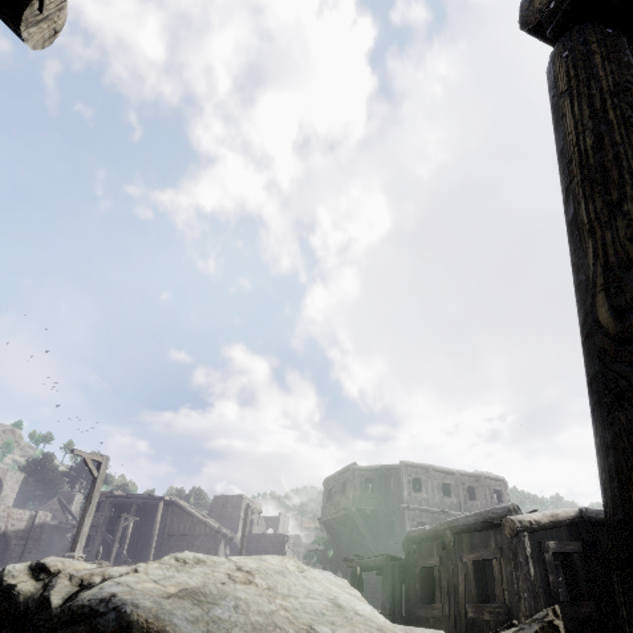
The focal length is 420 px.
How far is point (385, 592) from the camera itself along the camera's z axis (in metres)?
11.7

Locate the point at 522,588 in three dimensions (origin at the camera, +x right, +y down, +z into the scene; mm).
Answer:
(4341, 5752, 8125)

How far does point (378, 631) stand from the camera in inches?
226

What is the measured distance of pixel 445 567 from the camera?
10541mm

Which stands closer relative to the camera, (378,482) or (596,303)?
(596,303)

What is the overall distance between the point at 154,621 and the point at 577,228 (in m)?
5.37

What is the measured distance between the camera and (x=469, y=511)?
86.8 feet

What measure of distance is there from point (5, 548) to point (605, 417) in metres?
47.3

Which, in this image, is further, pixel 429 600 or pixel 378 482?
pixel 378 482

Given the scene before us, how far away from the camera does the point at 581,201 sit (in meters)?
1.79

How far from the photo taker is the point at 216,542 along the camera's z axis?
1453 inches

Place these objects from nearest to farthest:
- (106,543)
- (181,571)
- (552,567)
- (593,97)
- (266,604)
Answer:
(593,97), (266,604), (181,571), (552,567), (106,543)

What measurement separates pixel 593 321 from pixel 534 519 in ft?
32.1

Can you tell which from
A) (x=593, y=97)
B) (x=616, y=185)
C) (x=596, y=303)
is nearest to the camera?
(x=596, y=303)

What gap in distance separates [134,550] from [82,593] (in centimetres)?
3883

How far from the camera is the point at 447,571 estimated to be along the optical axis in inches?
408

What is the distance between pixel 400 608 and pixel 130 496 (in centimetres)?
3317

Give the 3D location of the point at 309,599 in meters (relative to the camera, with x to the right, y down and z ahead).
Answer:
(-0.09, 4.49, 6.30)

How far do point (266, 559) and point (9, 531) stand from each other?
39.8 m

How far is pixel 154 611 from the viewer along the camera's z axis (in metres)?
4.55

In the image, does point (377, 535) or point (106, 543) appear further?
point (106, 543)

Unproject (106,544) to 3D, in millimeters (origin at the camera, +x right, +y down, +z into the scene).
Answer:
(-18237, 20207, 36709)

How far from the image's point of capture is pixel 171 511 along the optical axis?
1529 inches
